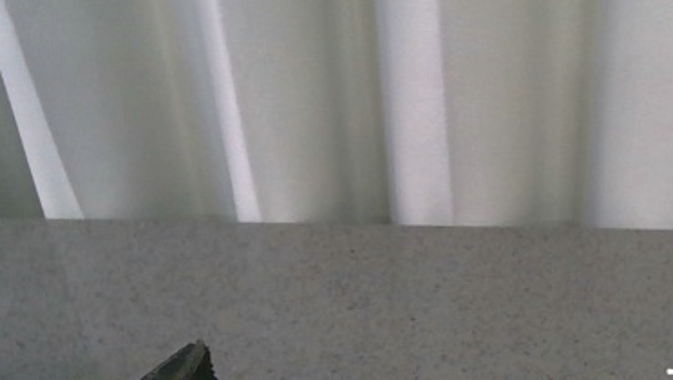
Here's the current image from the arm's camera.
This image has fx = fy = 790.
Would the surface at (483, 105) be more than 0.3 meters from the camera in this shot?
yep
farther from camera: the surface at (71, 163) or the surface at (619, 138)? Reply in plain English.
The surface at (71, 163) is further.
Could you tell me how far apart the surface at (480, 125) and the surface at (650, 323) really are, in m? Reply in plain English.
0.189 meters or so.
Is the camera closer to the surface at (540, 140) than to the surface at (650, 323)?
nope
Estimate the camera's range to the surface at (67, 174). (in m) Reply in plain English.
Estimated at 0.689 meters.
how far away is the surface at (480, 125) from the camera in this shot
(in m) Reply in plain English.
Somewhere near 0.586 meters.
